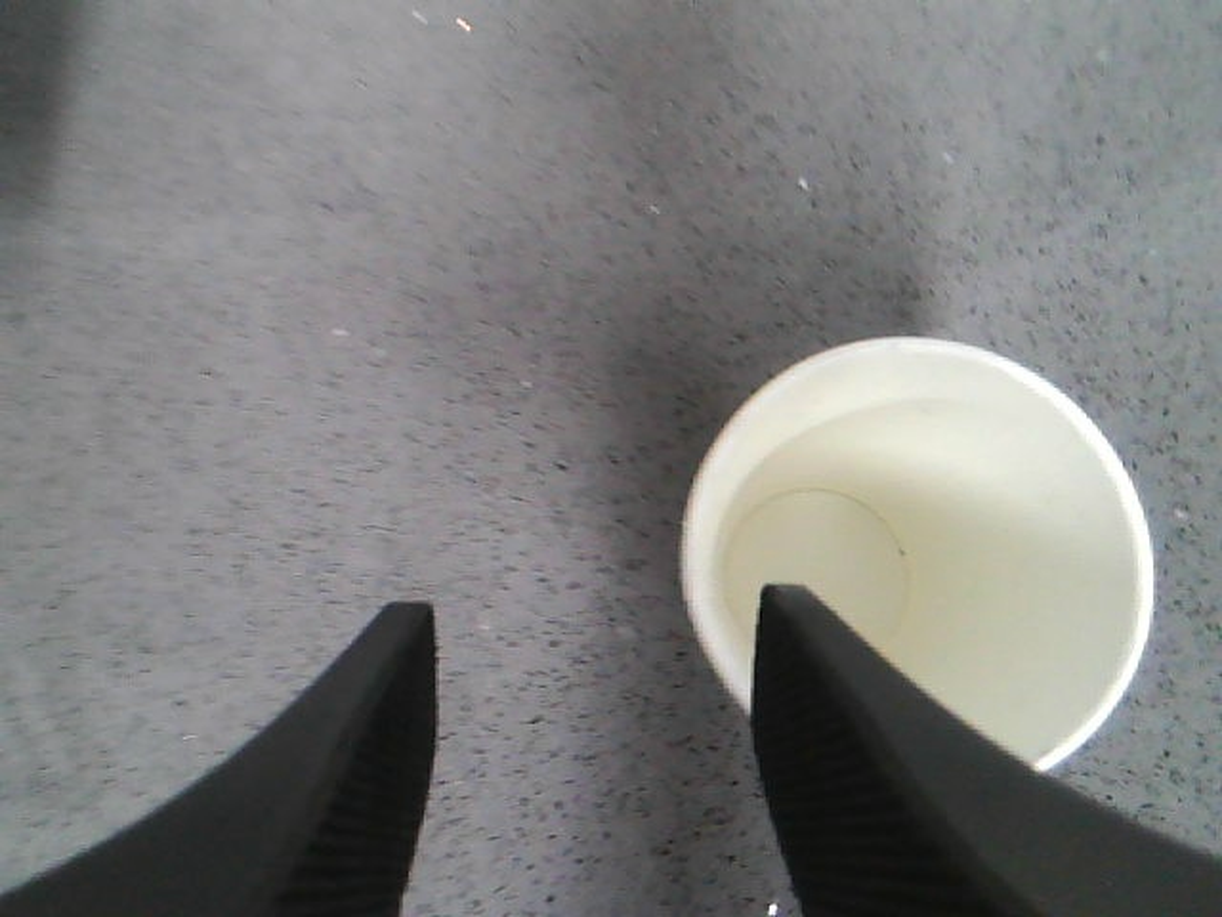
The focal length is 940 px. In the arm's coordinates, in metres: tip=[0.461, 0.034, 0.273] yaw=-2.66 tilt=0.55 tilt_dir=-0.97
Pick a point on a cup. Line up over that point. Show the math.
Cup: at (919, 545)
Spot straight below the gripper: (620, 608)
Gap right in the image ≈ 0.087 m
Gap up in the image ≈ 0.019 m
Image right, in the arm's axes = (cos(yaw), sin(yaw)) = (cos(-2.66), sin(-2.66)) = (-0.886, -0.463)
Image up, in the arm's axes = (-sin(yaw), cos(yaw)) = (0.463, -0.886)
Move = gap right × image right + gap up × image up = 0.087 × (-0.886, -0.463) + 0.019 × (0.463, -0.886) = (-0.068, -0.057) m
Goal = tip + move = (0.461, 0.034) + (-0.068, -0.057) = (0.393, -0.023) m
Length of the move = √((-0.068)² + (-0.057)²) = 0.089 m
Lined up before the move (within 0.02 m)? 0.089 ≥ 0.02, so no
